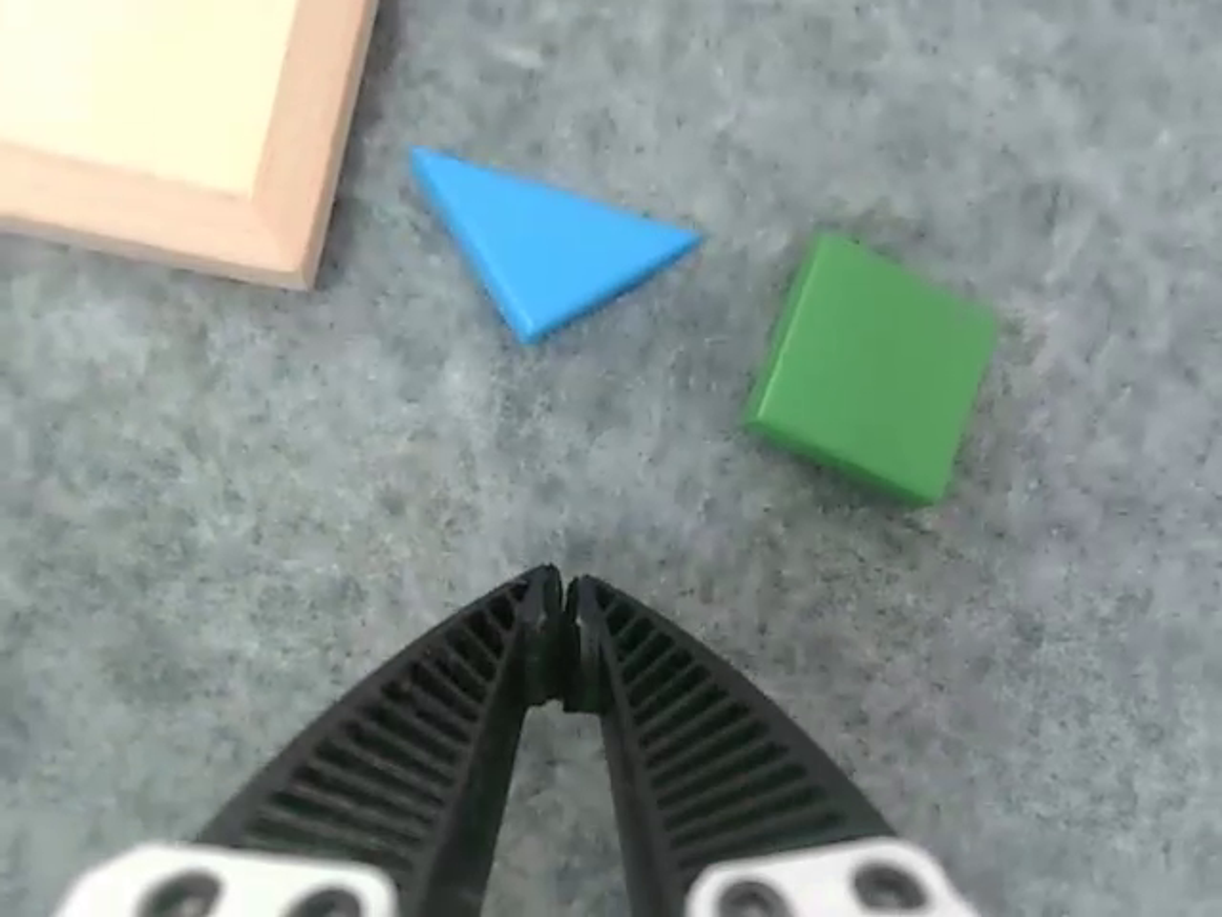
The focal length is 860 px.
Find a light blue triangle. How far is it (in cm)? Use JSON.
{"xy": [554, 253], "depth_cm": 13.7}
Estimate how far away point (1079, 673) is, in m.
0.157
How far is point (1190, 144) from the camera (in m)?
0.175
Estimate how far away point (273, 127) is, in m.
0.130
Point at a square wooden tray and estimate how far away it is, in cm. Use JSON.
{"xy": [176, 128], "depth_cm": 13.3}
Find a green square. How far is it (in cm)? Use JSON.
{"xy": [867, 383], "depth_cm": 14.4}
